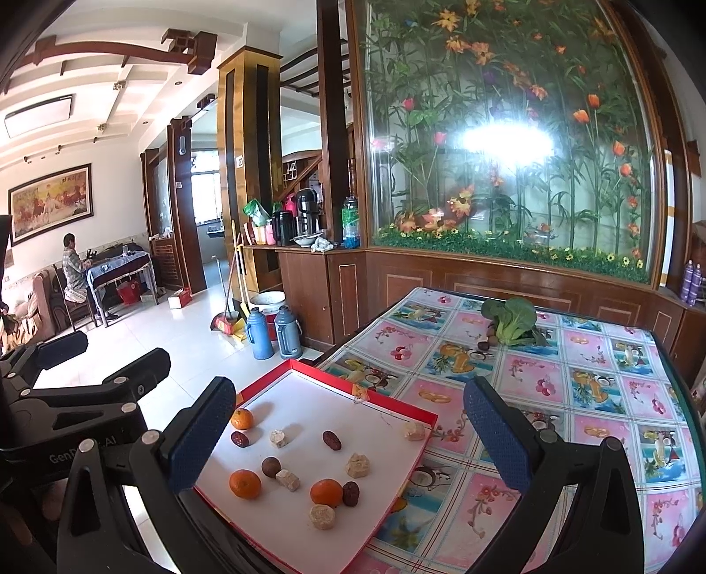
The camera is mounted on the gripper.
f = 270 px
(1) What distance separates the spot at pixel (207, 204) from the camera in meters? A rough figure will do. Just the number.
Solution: 4.3
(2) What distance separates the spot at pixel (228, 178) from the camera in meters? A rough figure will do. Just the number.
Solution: 1.9
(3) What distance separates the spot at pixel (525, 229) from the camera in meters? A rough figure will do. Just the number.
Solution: 1.1
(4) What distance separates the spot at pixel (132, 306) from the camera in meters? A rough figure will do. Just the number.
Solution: 2.9
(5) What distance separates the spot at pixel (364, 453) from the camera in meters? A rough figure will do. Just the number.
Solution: 0.3
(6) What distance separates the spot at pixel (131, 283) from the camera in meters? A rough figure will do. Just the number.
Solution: 2.9
